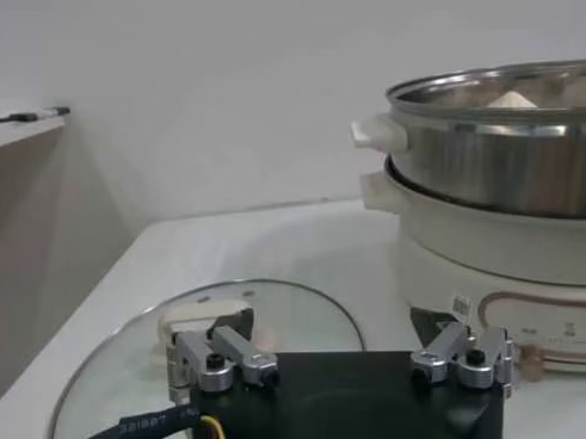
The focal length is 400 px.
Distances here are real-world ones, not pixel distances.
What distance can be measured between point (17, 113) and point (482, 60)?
0.734 meters

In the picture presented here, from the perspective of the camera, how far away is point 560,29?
61.3cm

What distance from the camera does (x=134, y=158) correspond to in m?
0.705

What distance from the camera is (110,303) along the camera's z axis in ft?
1.690

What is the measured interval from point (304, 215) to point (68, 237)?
46.0cm

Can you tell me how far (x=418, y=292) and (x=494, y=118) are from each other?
0.186 meters

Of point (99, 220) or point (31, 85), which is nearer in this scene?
point (31, 85)

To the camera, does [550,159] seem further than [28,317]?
No

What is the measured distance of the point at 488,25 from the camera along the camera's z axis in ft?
2.002

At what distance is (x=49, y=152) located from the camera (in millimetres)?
702

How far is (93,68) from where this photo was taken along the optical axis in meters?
0.647

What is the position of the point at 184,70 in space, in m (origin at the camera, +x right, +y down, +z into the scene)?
(-0.174, -0.239, 0.645)

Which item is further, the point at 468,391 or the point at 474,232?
the point at 474,232

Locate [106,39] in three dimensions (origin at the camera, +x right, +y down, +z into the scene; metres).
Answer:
(-0.291, -0.281, 0.630)

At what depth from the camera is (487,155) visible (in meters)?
0.269

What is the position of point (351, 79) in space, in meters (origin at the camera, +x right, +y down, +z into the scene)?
(0.096, -0.229, 0.643)

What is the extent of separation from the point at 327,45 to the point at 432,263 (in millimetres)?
422

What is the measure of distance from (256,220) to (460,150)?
454 mm

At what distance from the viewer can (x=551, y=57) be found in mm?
630

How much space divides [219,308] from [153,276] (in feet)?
0.783

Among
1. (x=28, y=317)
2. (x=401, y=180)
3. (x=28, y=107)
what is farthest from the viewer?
(x=28, y=317)

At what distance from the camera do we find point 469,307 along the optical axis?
326 millimetres

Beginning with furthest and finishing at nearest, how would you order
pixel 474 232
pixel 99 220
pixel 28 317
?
1. pixel 28 317
2. pixel 99 220
3. pixel 474 232
